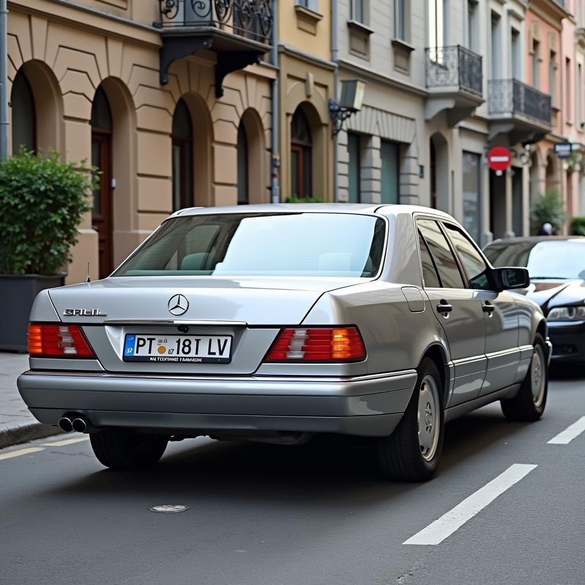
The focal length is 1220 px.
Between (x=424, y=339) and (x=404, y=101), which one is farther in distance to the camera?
(x=404, y=101)

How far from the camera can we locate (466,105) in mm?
30672

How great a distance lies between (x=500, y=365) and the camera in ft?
26.6

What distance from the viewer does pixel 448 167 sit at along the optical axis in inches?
1249

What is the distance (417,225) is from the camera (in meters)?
7.18

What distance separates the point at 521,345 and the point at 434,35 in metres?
22.9

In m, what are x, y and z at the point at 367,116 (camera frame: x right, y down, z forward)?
(1.59, -3.76, 26.08)

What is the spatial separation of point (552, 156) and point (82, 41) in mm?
30337

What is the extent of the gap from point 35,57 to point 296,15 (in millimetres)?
8231

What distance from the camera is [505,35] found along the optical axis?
36.6 meters

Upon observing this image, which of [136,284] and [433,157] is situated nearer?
[136,284]

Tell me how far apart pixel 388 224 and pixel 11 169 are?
24.7 feet

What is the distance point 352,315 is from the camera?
19.2 feet

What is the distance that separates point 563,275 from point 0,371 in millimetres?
6013

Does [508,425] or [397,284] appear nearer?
[397,284]

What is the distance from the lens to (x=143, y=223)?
18.0m

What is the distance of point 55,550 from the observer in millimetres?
5172

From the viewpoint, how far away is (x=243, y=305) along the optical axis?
5.85 metres

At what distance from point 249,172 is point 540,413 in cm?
1312

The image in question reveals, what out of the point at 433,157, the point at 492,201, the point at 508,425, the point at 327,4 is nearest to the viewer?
the point at 508,425

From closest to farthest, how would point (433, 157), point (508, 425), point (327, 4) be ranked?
point (508, 425)
point (327, 4)
point (433, 157)

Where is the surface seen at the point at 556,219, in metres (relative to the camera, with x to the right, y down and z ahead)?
(8.64, -2.38, 39.88)

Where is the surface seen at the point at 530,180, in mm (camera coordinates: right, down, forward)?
(8160, -3850, 41812)
